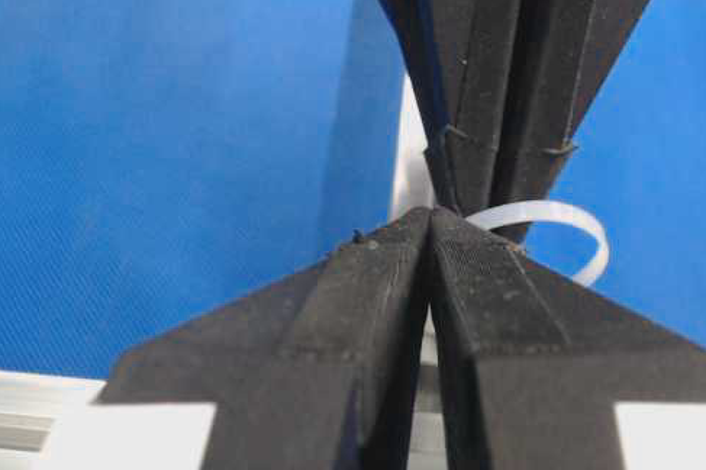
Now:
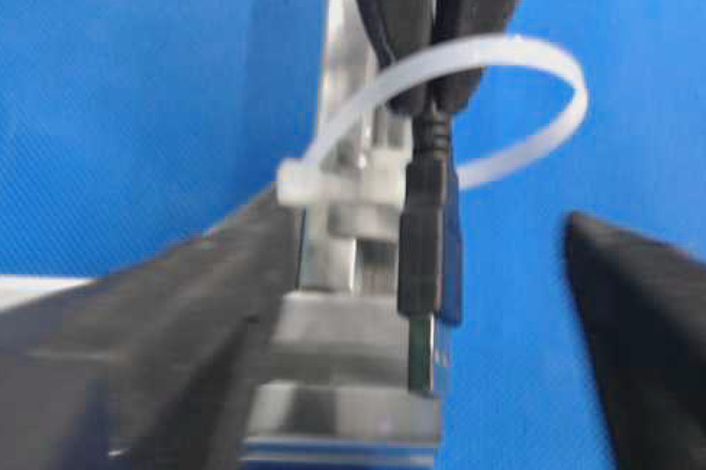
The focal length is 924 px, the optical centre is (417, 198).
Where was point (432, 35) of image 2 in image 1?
[490, 199]
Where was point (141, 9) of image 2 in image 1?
[233, 171]
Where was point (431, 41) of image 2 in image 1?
[488, 203]
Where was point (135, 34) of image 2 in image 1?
[227, 191]
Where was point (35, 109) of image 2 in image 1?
[142, 249]
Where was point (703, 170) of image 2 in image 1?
[703, 325]
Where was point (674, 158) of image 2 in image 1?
[678, 314]
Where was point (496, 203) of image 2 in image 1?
hidden
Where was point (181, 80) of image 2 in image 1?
[265, 230]
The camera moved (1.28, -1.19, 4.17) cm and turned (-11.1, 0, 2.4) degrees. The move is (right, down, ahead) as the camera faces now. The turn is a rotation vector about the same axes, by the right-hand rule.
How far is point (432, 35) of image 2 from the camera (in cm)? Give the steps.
Match in image 1: (490, 199)
Lens distortion: small
Without the rotation = (490, 199) rotated by (11.1, 0, -2.4) degrees = (488, 15)
Disparity in x = 488 - 432 = 56 px
Pixels from centre = 488 - 417 = 71 px
Depth = (focal length · move right - pixels from centre · move ahead) / disparity = (924 · 1.28 - 71 · 4.17) / 56 = (1182.72 - 296.07) / 56 = 886.65 / 56 = 15.8 cm
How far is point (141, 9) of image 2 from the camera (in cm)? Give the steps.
Match in image 1: (233, 171)
Lens distortion: small
Without the rotation = (233, 171) rotated by (11.1, 0, -2.4) degrees = (224, -3)
Disparity in x = 224 - 141 = 83 px
Pixels from centre = 224 - 417 = -193 px
Depth = (focal length · move right - pixels from centre · move ahead) / disparity = (924 · 1.28 - (-193) · 4.17) / 83 = (1182.72 - (-804.81)) / 83 = 1987.53 / 83 = 23.9 cm
